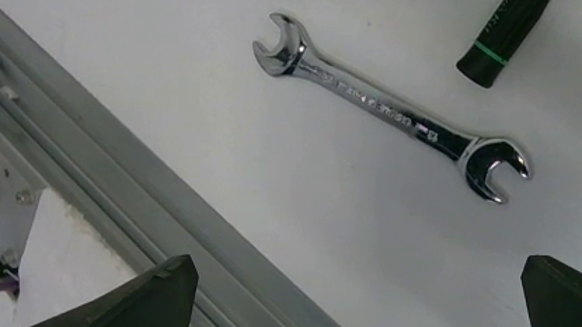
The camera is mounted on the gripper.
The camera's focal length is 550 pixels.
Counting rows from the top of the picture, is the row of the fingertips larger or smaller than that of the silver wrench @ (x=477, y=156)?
Larger.

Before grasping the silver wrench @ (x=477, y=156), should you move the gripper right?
Yes.

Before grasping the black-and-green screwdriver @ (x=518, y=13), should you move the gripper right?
Yes.

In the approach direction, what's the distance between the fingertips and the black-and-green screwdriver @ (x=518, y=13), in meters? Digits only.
0.111

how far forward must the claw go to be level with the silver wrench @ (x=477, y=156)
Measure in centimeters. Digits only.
8.8

